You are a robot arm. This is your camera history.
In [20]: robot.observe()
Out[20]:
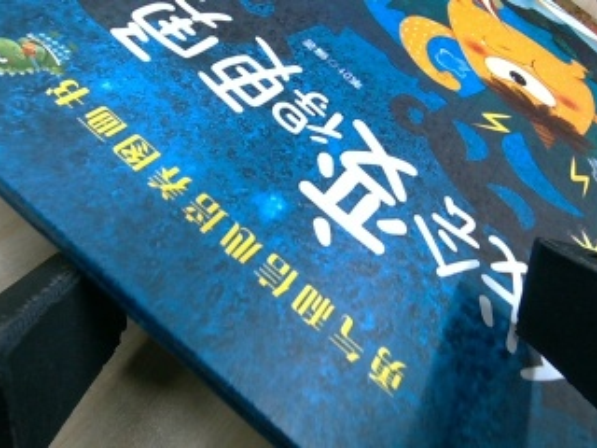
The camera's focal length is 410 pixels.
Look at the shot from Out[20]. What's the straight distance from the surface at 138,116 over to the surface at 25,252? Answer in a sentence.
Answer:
From the surface at 138,116 to the surface at 25,252 it is 56 mm.
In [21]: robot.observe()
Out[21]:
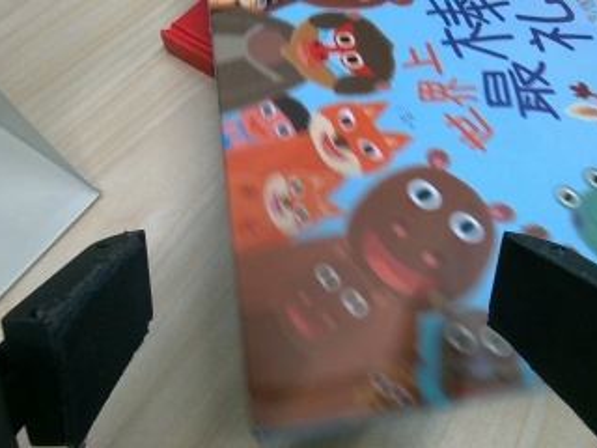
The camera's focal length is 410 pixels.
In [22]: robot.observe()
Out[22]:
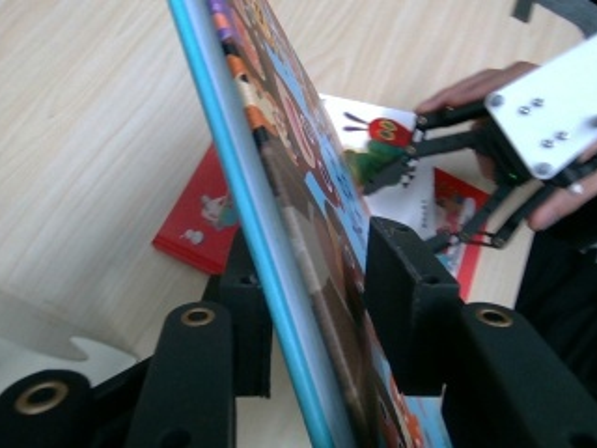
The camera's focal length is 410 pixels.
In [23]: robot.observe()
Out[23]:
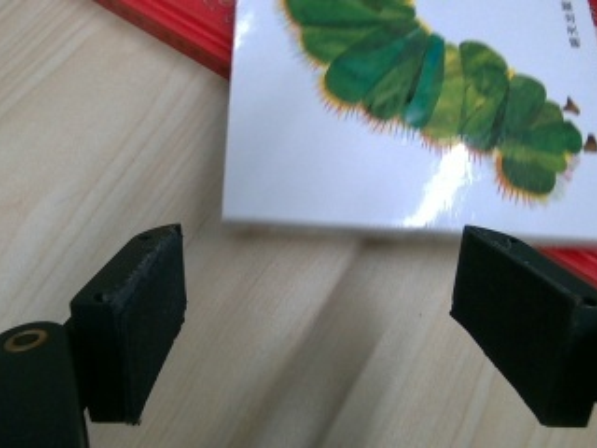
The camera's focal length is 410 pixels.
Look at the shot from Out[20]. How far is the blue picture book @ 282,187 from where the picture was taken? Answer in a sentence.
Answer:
Seen from the camera, the blue picture book @ 282,187 lies at a depth of 89 mm.
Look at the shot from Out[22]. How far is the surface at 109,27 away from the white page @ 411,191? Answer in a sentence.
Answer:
The surface at 109,27 and the white page @ 411,191 are 305 mm apart.
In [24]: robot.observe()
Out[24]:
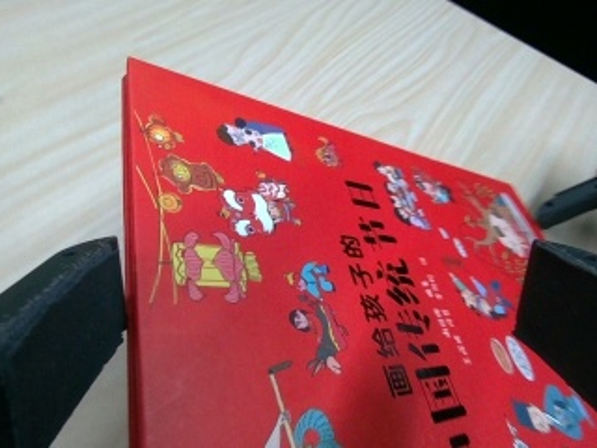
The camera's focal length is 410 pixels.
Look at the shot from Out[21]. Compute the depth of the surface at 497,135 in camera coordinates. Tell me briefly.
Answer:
The scene depth at the surface at 497,135 is 138 mm.
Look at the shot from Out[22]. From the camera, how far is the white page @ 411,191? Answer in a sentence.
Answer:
The distance between the lens and the white page @ 411,191 is 345 mm.
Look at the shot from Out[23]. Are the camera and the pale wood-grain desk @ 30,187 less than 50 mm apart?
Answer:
No.
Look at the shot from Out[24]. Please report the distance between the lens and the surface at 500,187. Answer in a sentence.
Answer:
The distance between the lens and the surface at 500,187 is 255 mm.
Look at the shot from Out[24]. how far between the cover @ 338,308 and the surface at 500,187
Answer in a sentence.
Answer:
The segment joining the cover @ 338,308 and the surface at 500,187 has a length of 189 mm.
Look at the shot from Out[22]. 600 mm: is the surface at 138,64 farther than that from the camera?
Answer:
No.
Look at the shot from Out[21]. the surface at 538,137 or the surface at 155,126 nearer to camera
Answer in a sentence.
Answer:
Of the surface at 155,126 and the surface at 538,137, the one nearer the lens is the surface at 538,137.
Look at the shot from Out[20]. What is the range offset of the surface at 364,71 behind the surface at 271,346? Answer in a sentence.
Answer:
Depth-wise, the surface at 364,71 exceeds the surface at 271,346 by 61 mm.
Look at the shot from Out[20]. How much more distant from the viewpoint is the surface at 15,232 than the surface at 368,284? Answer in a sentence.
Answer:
How much farther the surface at 15,232 is than the surface at 368,284 from the camera: 24 mm.
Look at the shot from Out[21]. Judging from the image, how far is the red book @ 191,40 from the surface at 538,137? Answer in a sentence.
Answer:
The vector from the red book @ 191,40 to the surface at 538,137 has a length of 148 mm.
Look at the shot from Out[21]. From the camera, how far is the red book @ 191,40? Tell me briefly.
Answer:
The red book @ 191,40 is at a depth of 183 mm.
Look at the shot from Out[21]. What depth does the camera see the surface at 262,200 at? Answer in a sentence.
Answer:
From where the picture was taken, the surface at 262,200 is about 122 mm away.
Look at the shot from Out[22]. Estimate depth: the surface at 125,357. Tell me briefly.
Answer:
The surface at 125,357 is at a depth of 278 mm.
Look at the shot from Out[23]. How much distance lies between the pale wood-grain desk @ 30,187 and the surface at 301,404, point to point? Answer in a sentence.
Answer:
distance from the pale wood-grain desk @ 30,187 to the surface at 301,404 is roughly 110 mm
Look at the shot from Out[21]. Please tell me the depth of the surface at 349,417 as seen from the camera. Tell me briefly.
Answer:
The surface at 349,417 is at a depth of 99 mm.
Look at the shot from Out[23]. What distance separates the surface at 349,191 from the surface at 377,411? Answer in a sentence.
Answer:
In the real scene, the surface at 349,191 and the surface at 377,411 are separated by 70 mm, point to point.
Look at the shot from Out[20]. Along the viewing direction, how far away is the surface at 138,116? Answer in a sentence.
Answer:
Looking through the camera, the surface at 138,116 is about 85 mm away.
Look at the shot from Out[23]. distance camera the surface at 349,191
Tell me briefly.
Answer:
The scene depth at the surface at 349,191 is 117 mm.
